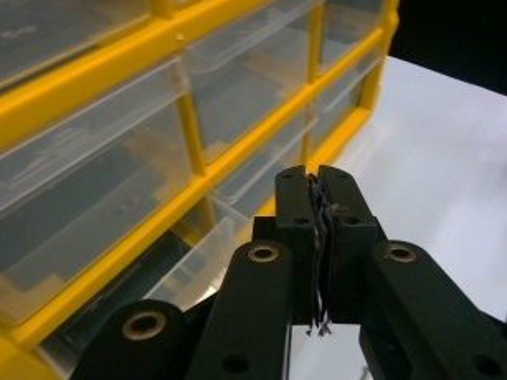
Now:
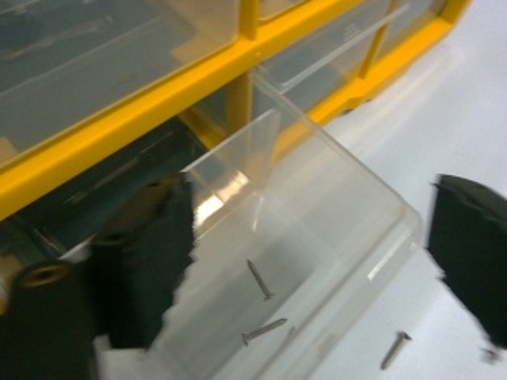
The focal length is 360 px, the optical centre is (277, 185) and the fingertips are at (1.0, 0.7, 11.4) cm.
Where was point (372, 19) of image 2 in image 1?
[292, 134]
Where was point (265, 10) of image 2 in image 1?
[208, 155]
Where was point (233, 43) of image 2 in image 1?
[191, 182]
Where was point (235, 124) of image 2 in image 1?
[207, 227]
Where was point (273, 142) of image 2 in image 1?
[233, 239]
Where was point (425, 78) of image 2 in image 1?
[358, 154]
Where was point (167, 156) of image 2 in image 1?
[161, 258]
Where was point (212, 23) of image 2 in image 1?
[175, 171]
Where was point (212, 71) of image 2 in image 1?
[180, 202]
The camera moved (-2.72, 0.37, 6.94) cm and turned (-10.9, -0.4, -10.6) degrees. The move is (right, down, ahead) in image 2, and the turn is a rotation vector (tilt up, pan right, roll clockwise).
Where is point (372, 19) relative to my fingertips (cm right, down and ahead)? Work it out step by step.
Match in image 1: (292, 134)
Lens distortion: small
Without the rotation = (292, 134) rotated by (10.9, 0.4, 10.6) degrees = (311, 66)
Shift in x = 311 - 372 = -61 px
Pixels from centre = 311 - 277 = 34 px
Depth = (focal length * move right - pixels from centre * move ahead) / shift = (360 * (-2.72) - 34 * 6.94) / (-61) = (-979.2 - 235.96) / (-61) = -1215.16 / (-61) = 19.9 cm
Right of the camera = (x - centre x) * depth / focal length = (372 - 277) * 19.9 / 360 = 5.3 cm
Down from the camera = (y - centre y) * depth / focal length = (19 - 185) * 19.9 / 360 = -9.2 cm
Offset = (right, down, depth) - fingertips = (5.3, -9.2, 19.9) - (1.0, 0.7, 11.4) = (4.3, -9.9, 8.5) cm
Between the fingers? no
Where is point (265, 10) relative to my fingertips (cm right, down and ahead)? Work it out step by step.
Match in image 1: (208, 155)
Lens distortion: small
Without the rotation = (208, 155) rotated by (10.9, 0.4, 10.6) degrees = (221, 72)
Shift in y = 72 - 10 = 62 px
Pixels from centre = 72 - 185 = -113 px
Depth = (focal length * move down - pixels from centre * move ahead) / shift = (360 * 0.37 - (-113) * 6.94) / 62 = (133.2 - (-784.22)) / 62 = 917.42 / 62 = 14.8 cm
Right of the camera = (x - centre x) * depth / focal length = (265 - 277) * 14.8 / 360 = -0.5 cm
Down from the camera = (y - centre y) * depth / focal length = (10 - 185) * 14.8 / 360 = -7.2 cm
Offset = (right, down, depth) - fingertips = (-0.5, -7.2, 14.8) - (1.0, 0.7, 11.4) = (-1.5, -7.9, 3.4) cm
Between the fingers? no
